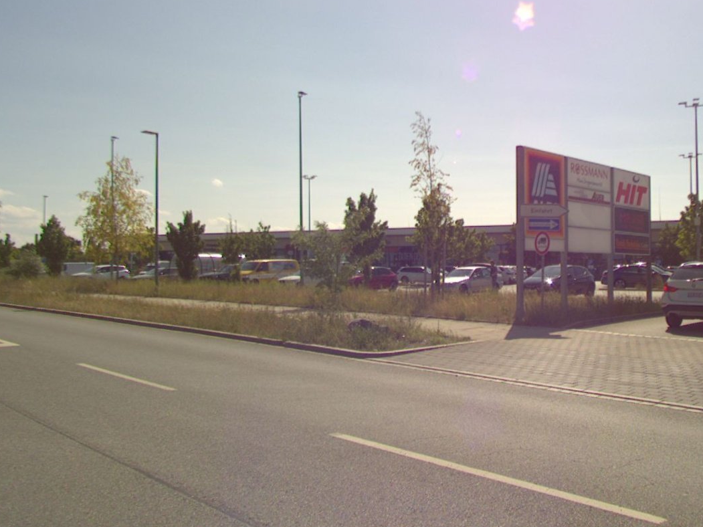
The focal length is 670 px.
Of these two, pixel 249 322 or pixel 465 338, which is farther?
pixel 249 322

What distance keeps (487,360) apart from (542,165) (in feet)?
29.9

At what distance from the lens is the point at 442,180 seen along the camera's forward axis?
21359mm

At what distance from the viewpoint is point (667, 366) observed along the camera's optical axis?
384 inches

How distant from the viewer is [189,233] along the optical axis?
4228 cm

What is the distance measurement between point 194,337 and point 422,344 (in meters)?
5.37

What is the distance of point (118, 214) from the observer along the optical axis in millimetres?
37501

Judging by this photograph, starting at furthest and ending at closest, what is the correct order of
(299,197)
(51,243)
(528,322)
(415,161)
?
1. (51,243)
2. (299,197)
3. (415,161)
4. (528,322)

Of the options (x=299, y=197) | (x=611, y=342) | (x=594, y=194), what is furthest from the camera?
(x=299, y=197)

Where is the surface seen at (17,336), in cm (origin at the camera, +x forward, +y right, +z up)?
(1529, -708, -149)

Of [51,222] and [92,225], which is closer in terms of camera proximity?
[92,225]

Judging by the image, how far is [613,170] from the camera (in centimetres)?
2085

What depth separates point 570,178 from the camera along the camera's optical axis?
1916 cm

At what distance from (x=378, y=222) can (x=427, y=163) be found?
10.5 meters

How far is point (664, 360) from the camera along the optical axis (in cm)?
1042

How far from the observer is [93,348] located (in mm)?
12804

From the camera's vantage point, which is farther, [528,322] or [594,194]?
[594,194]

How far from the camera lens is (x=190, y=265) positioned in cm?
4376

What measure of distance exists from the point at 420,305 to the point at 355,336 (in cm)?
717

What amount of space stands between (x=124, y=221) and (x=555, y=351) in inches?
1229

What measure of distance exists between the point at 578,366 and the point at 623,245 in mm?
12575

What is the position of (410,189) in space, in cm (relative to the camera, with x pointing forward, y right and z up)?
(2148, 195, 234)

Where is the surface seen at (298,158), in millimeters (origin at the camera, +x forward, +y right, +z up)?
(36057, -2719, 5468)
